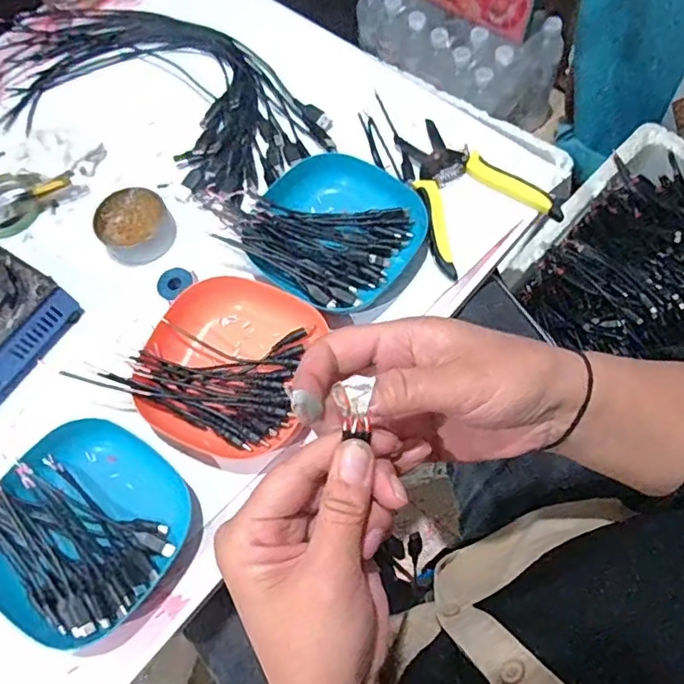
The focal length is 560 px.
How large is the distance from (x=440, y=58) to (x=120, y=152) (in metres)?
0.643

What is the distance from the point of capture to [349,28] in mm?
1093

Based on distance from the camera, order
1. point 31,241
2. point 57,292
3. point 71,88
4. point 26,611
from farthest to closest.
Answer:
point 71,88 > point 31,241 > point 57,292 > point 26,611

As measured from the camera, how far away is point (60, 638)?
38.2 centimetres

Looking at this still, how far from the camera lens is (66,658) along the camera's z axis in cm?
39.9

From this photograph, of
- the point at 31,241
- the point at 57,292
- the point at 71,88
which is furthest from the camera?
the point at 71,88

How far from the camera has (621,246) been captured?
2.281 ft

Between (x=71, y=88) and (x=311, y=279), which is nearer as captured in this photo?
(x=311, y=279)

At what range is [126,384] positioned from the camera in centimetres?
43.5

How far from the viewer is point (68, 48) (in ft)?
2.060

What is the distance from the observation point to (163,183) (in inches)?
21.78

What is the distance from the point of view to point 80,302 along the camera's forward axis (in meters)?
0.509

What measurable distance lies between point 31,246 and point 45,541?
27.1 cm

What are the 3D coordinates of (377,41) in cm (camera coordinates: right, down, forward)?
(7.1, -56.3, 107.7)

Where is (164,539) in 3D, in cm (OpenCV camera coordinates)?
(-12.7, 14.4, 41.2)

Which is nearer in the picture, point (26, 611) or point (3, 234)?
point (26, 611)

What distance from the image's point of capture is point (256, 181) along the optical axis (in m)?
0.534

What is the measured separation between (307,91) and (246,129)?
7.4cm

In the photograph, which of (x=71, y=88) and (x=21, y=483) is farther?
(x=71, y=88)

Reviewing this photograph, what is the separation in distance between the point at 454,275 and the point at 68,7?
1.768 ft

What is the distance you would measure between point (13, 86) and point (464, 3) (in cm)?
70.4

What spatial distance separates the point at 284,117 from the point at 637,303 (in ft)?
1.520

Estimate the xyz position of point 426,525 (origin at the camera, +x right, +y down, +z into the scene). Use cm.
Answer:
(13.7, 29.6, 88.1)
